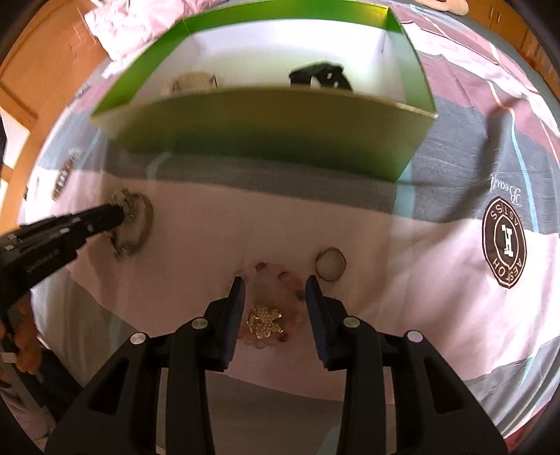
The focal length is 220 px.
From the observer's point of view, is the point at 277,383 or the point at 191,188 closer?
the point at 277,383

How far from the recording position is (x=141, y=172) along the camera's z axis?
18.1 centimetres

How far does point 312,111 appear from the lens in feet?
0.32

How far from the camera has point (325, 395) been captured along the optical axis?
0.11m

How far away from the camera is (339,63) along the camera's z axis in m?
0.18

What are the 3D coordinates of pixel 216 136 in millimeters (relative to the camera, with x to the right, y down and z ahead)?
(-43, -66, 140)

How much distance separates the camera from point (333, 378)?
0.365 feet

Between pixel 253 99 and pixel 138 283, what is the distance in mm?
162

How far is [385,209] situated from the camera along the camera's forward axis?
13.4 centimetres

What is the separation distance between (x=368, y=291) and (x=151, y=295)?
0.16 m

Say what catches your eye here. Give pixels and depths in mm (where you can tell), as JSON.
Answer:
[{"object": "small dark hair tie", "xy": [331, 268]}, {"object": "gold flower brooch", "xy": [265, 321], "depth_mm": 128}, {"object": "pink bead bracelet", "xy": [277, 308]}]

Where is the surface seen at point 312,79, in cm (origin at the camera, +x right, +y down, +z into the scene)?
(2.1, -8.6, 10.2)

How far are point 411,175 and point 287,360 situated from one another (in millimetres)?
158

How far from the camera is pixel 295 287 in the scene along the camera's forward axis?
13.1 centimetres

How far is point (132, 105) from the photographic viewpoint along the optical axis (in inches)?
4.36

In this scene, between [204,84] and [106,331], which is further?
[204,84]

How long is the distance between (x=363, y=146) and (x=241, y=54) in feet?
0.76
